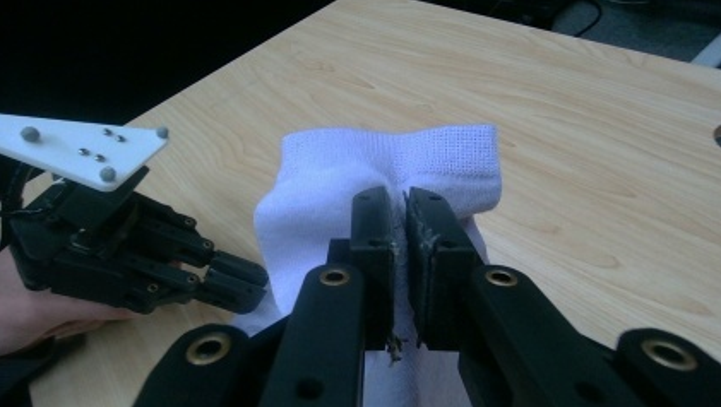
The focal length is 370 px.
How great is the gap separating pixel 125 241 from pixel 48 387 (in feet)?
0.472

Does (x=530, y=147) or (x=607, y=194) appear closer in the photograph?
(x=607, y=194)

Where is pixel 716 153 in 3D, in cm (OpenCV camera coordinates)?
(27.5, -3.9, 28.7)

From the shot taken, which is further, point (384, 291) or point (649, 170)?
point (649, 170)

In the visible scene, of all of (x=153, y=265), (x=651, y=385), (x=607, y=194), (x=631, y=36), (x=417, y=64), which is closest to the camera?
(x=651, y=385)

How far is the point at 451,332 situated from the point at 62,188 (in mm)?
224

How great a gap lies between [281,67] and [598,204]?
405 millimetres

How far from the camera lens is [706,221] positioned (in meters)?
0.254

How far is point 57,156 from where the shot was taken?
6.75 inches

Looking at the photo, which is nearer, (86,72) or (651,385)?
(651,385)

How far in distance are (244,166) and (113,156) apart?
0.198 meters

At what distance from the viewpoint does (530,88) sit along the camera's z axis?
0.377 metres

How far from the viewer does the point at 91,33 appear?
562 millimetres

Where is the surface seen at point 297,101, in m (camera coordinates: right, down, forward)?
(-0.075, -0.120, 0.439)

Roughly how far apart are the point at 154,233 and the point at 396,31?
16.17 inches

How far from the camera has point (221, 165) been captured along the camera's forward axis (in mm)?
391

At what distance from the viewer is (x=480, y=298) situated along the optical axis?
65 mm

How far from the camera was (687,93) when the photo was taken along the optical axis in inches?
13.10

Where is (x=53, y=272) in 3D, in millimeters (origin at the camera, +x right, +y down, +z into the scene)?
(-165, 37, 199)

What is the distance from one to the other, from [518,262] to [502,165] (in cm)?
9.5

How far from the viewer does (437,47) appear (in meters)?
0.460

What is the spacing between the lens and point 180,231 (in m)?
0.248

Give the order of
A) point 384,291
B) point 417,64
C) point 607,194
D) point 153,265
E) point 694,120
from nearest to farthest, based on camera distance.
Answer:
point 384,291, point 153,265, point 607,194, point 694,120, point 417,64
